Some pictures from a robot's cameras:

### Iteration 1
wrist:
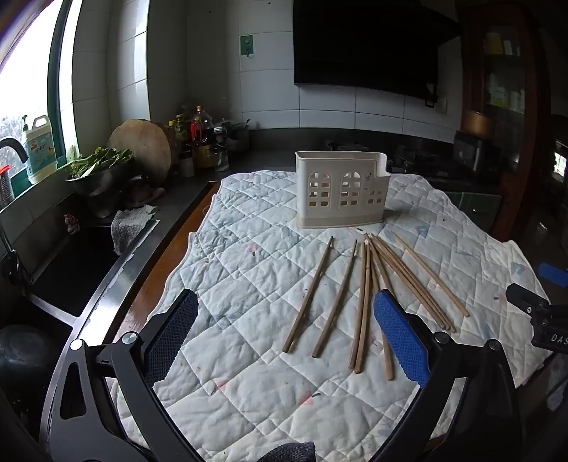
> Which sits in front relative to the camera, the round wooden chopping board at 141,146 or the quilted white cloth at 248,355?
the quilted white cloth
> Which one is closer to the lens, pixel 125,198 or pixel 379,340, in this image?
pixel 379,340

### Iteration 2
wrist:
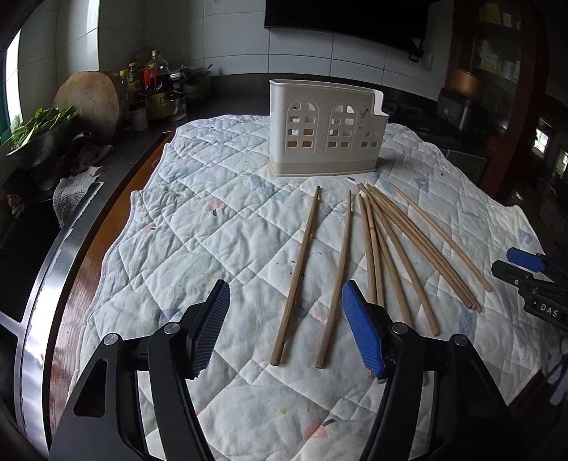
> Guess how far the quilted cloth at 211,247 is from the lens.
23.1 cm
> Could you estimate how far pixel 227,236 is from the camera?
24.2 cm
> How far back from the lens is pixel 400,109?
82.9 cm
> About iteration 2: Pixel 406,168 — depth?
39.5 cm

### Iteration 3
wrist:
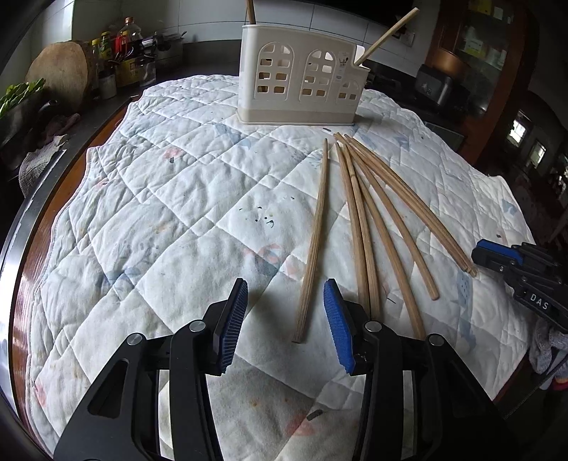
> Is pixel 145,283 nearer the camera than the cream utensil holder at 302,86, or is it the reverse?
pixel 145,283

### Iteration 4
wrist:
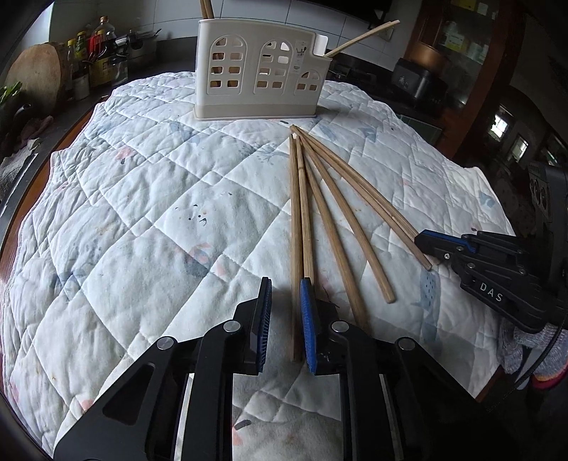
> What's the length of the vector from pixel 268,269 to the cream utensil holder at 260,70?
24.5 cm
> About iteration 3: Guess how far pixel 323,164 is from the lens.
22.2 cm

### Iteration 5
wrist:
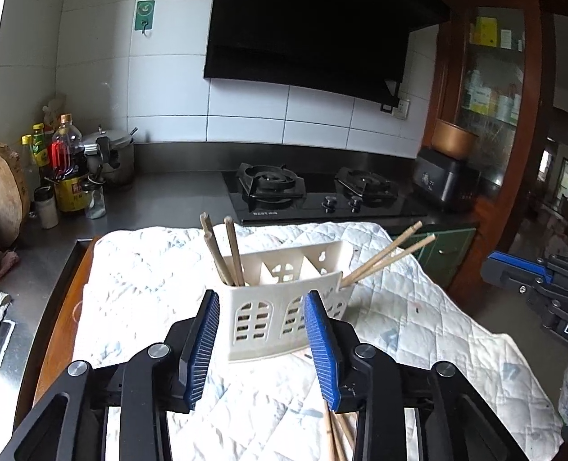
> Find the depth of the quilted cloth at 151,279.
46.1 cm
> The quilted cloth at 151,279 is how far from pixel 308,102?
97.2 cm

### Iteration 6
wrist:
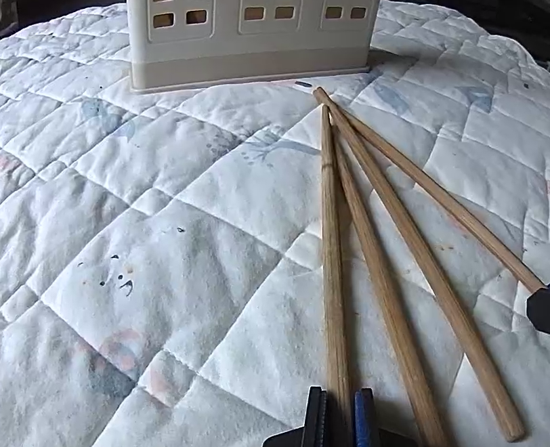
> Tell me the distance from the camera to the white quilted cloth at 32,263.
16.1 cm
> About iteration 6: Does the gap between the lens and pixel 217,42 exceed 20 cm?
yes
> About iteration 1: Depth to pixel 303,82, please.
96.4 cm
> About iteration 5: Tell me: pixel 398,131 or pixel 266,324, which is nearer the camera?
pixel 266,324
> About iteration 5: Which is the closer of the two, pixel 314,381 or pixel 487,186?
pixel 314,381
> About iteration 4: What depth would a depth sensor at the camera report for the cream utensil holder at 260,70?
22.3 cm
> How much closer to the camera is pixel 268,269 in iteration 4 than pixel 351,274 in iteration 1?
18.2 cm
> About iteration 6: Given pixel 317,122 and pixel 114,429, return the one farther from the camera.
pixel 317,122
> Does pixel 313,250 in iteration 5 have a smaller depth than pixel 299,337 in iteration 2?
no
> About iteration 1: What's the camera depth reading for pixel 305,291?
30.2 cm
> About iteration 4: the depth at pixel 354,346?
6.4 cm
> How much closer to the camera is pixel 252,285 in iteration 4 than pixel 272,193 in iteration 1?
46.4 cm
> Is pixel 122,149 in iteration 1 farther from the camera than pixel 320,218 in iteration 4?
yes
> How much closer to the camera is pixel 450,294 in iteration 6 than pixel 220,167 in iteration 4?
4.9 cm
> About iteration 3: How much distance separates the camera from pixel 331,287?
11.0 cm
